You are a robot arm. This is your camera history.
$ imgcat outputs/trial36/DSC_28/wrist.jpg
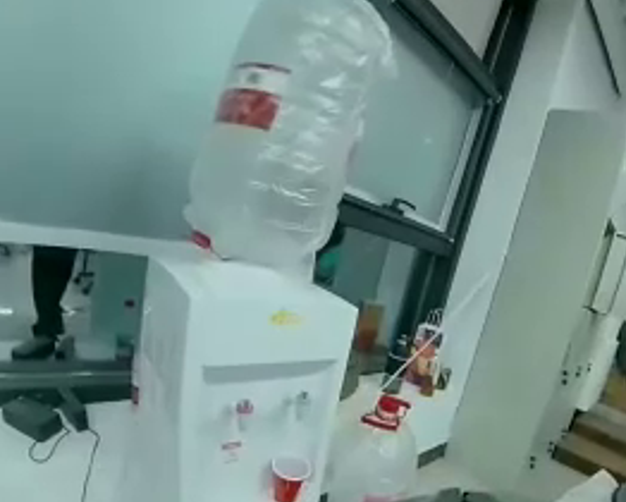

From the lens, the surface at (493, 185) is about 5.5 ft away.
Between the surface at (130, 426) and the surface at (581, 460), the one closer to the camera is the surface at (130, 426).
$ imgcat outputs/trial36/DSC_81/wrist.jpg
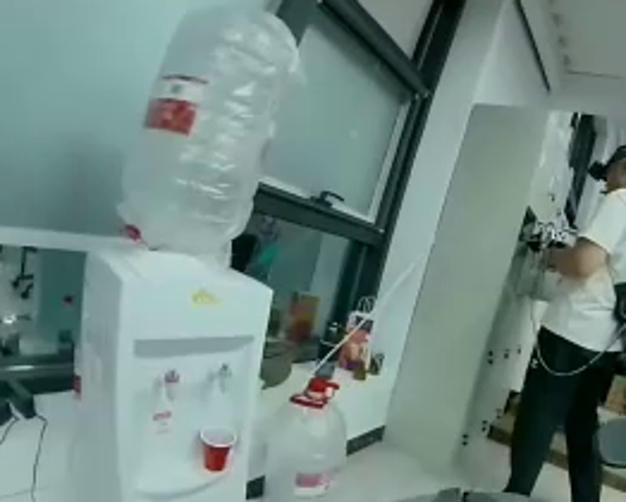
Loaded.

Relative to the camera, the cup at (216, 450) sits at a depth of 2.3 ft.
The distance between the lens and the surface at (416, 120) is 6.4 ft.
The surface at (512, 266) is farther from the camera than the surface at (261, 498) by 1.1 ft.
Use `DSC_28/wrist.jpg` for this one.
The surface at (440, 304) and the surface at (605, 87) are 6.9 ft apart.
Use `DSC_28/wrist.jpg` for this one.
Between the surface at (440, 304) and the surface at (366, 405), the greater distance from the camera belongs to the surface at (440, 304).
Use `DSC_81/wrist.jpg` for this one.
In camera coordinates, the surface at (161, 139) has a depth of 2.2 ft.
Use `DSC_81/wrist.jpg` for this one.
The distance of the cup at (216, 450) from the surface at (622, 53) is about 11.1 ft.
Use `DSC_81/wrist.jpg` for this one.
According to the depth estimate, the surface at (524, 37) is 6.8 ft from the camera.
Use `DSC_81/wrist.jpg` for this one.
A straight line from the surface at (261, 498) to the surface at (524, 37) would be 9.9 ft long.
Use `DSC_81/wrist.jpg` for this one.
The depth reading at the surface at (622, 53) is 6.5 ft.
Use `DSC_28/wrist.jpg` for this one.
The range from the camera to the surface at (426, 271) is 6.1 ft.
